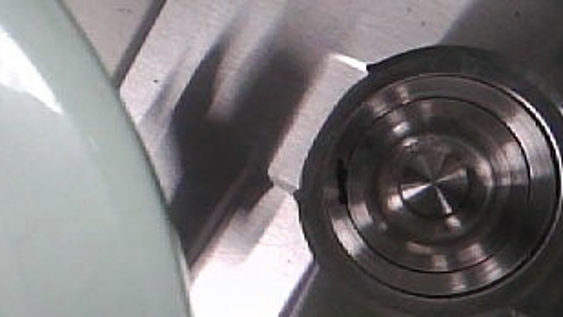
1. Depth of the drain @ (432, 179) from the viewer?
16.5 in
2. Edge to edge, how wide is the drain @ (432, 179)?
4.5 in
